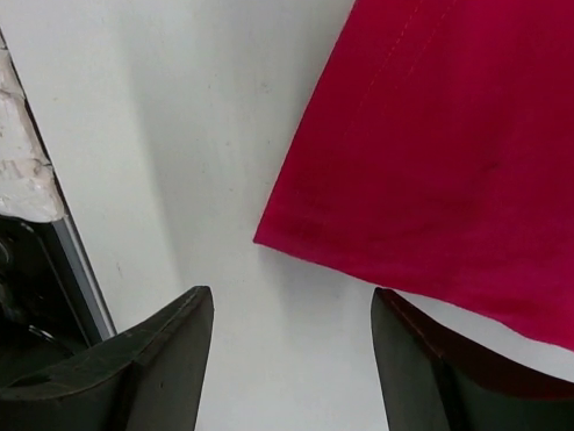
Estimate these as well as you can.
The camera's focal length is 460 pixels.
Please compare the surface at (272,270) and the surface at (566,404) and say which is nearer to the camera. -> The surface at (566,404) is in front.
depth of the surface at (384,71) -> Estimated at 4.9 in.
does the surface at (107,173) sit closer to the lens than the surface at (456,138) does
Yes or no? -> No
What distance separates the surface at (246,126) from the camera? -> Roughly 5.9 in from the viewpoint.
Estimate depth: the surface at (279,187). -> Somewhere near 6.2 in.
